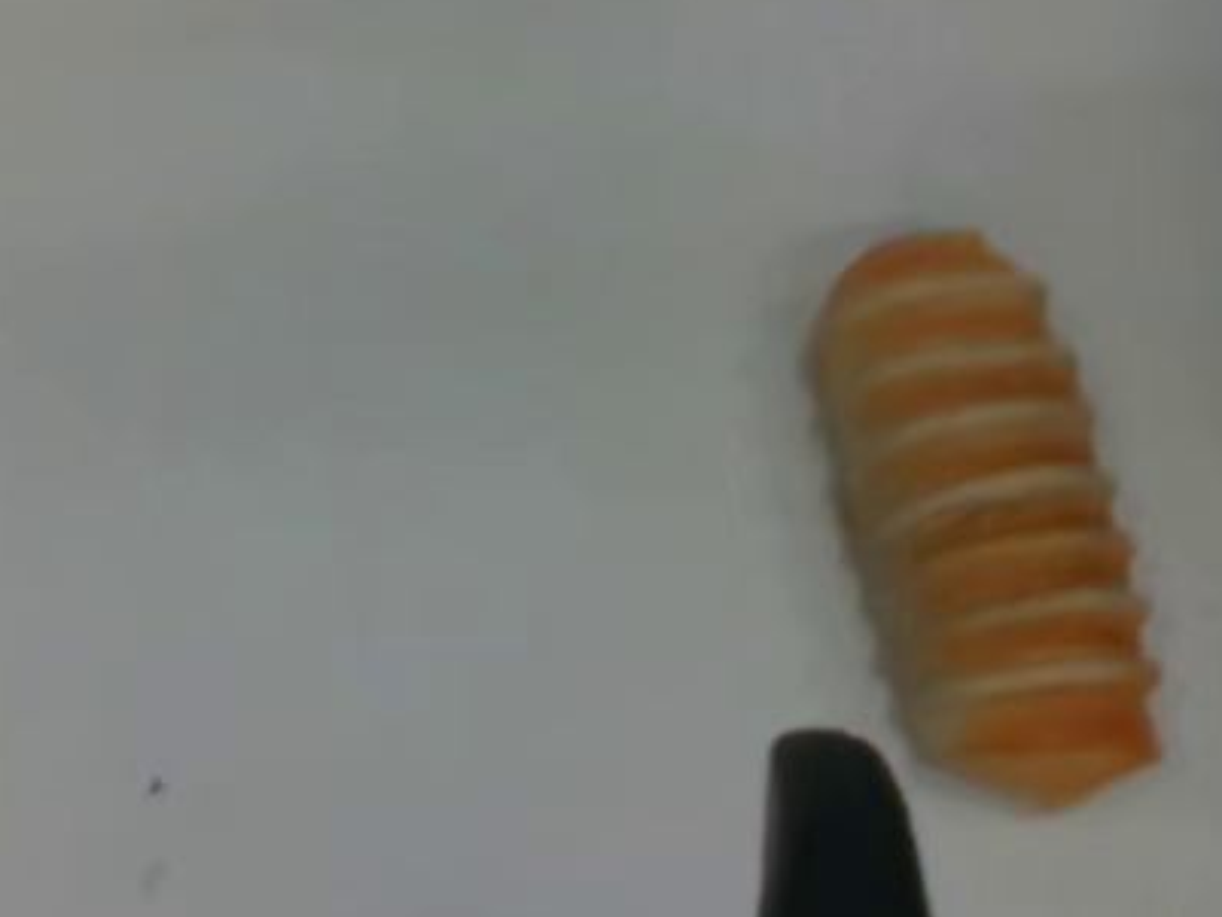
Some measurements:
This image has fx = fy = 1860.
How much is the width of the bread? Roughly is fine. approximately 6 centimetres
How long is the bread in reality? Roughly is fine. approximately 15 centimetres
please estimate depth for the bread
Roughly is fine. approximately 44 centimetres
